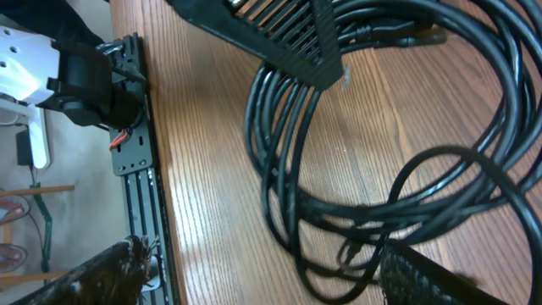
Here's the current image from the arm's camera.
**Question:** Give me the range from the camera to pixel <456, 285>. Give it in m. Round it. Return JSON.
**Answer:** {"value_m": 0.06}

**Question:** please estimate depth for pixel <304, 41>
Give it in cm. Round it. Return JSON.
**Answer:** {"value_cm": 12}

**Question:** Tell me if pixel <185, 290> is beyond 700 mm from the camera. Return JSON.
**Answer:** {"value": false}

